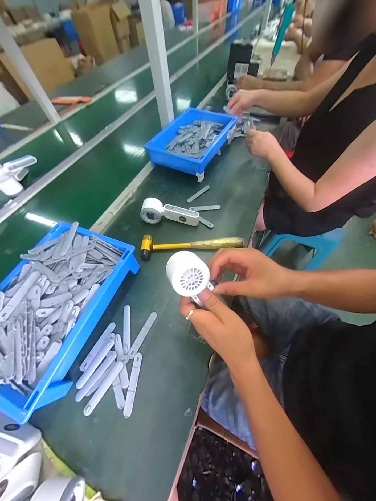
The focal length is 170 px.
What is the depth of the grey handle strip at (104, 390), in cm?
31.9
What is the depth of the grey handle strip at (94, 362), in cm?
33.8
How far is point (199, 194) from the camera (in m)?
0.56
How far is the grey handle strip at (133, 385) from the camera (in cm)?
31.9
